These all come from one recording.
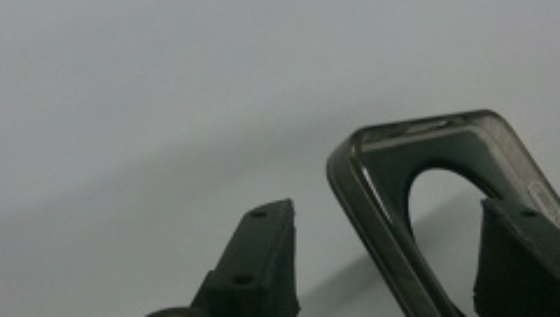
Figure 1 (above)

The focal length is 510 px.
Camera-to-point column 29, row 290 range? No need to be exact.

7 inches from the camera.

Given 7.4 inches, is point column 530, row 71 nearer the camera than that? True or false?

False

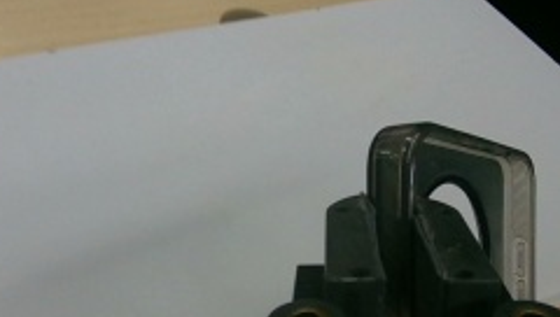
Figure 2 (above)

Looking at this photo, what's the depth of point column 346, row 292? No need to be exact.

Its depth is about 3 inches.

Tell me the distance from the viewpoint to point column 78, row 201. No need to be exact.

It's roughly 10 inches from the lens.

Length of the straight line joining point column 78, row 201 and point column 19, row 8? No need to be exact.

The distance is about 7 inches.

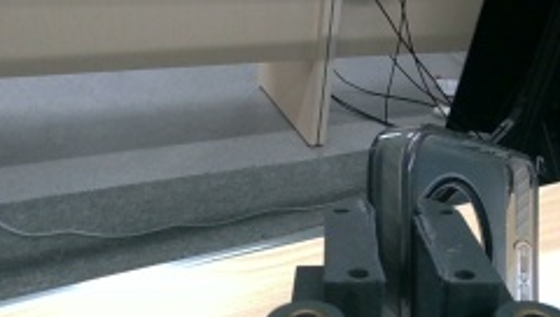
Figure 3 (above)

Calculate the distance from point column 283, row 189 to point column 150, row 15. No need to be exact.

The distance is about 24 inches.

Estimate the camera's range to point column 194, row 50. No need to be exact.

Maybe 61 inches.

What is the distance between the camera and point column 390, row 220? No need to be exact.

Close to 4 inches.

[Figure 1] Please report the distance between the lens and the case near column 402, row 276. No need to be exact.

The camera is 4 inches from the case near column 402, row 276.

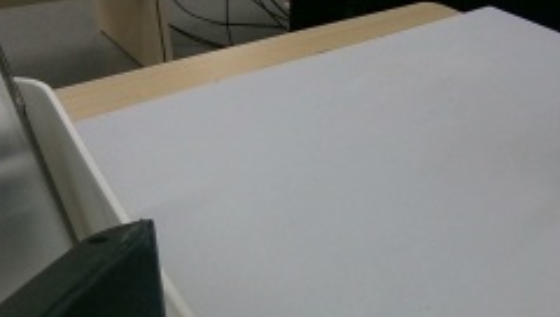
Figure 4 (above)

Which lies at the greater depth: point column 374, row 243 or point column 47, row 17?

Point column 47, row 17 is further away.

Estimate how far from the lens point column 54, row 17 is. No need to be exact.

It's roughly 92 inches from the lens.

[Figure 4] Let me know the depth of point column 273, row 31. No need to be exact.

The depth is 85 inches.

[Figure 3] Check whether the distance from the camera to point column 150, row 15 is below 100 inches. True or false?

True

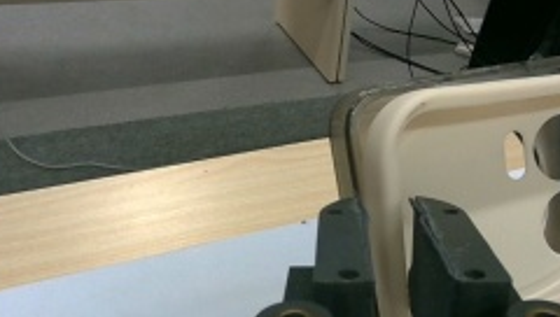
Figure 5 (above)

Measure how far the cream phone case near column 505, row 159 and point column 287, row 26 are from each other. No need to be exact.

Looks like 80 inches.

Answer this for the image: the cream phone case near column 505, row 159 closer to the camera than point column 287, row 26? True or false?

True

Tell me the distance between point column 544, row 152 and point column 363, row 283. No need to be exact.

roughly 3 inches

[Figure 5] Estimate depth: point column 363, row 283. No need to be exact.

Somewhere near 3 inches.

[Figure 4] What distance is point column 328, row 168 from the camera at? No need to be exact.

Maybe 14 inches.

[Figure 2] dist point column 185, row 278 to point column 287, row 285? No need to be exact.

About 2 inches, straight-line.

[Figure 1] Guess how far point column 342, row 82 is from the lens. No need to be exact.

Looks like 9 inches.

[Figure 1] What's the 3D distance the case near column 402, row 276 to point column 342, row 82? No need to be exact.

Roughly 5 inches in a straight line.

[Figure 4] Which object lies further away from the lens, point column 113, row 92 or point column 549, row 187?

That's point column 113, row 92.

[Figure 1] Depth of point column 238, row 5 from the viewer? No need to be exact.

That's 9 inches.

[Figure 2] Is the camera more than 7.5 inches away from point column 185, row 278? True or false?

True

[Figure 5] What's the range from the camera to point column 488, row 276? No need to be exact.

Somewhere near 3 inches.

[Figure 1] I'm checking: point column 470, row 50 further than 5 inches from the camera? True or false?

True

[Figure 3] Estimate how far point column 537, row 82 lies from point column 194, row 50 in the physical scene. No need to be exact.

I'd say 39 inches.

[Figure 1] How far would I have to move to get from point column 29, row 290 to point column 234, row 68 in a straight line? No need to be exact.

roughly 5 inches

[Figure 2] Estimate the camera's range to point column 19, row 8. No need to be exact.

It's 15 inches away.

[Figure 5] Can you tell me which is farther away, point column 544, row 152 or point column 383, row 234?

Point column 544, row 152 is deeper.

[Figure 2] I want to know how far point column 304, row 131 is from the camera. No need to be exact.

Maybe 13 inches.

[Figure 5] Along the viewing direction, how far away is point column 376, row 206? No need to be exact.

4 inches, roughly.

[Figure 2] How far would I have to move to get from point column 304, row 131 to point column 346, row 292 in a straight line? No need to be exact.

Somewhere around 10 inches.

